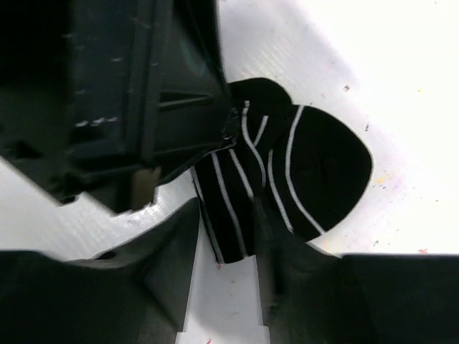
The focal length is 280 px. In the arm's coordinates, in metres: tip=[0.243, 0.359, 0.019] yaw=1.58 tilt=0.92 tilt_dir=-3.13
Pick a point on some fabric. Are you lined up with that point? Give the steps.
Fabric: pixel (297, 157)
Going straight down, the gripper lands at: (225, 204)
Error right in the picture: about 0.038 m
Error up in the picture: about 0.026 m
Picture right, in the arm's axes = (cos(yaw), sin(yaw)) = (cos(1.58), sin(1.58)) = (-0.009, 1.000)
Picture up, in the arm's axes = (-sin(yaw), cos(yaw)) = (-1.000, -0.009)
Move = error right * picture right + error up * picture up = 0.038 * (-0.009, 1.000) + 0.026 * (-1.000, -0.009) = (-0.026, 0.038) m
New position = tip + move = (0.243, 0.359) + (-0.026, 0.038) = (0.217, 0.397) m
Length of the move = sqrt((-0.026)^2 + 0.038^2) = 0.046 m
Lined up (within 0.02 m)? 0.046 >= 0.02, so no
